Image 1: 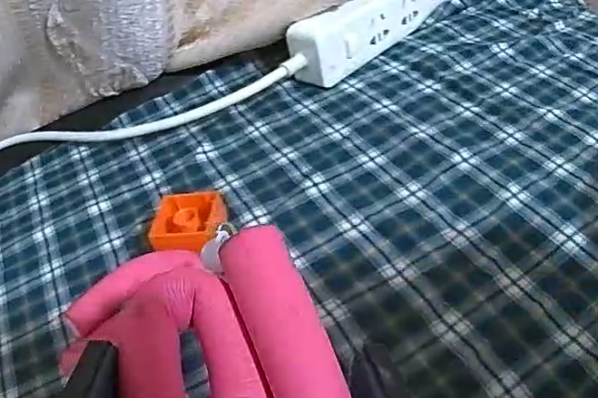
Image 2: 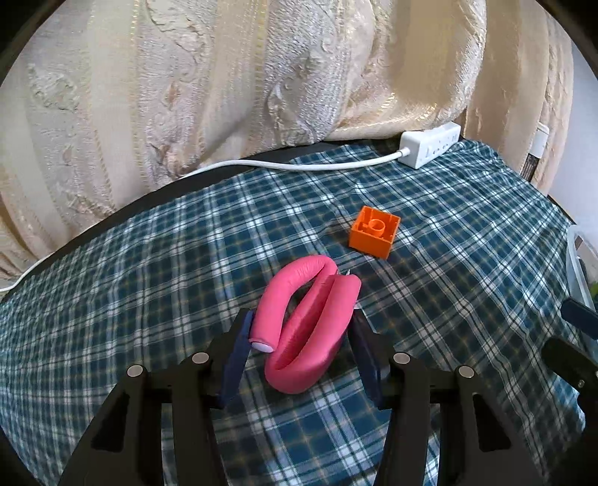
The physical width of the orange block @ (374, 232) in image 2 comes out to 0.033 metres.
